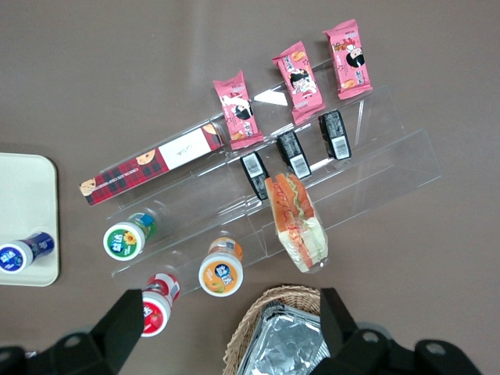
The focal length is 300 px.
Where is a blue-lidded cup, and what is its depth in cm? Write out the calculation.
Location: (18, 254)
Edges: (22, 240), (30, 264)
Apparent span = √((30 - 22)² + (264 - 240)²) = 25 px
Real span ≈ 4.6 cm
Depth = focal length × real span / apparent span = 300 × 4.6 / 25 = 55.2 cm
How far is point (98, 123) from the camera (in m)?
0.571
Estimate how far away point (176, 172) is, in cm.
58.3
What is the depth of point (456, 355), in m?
0.087
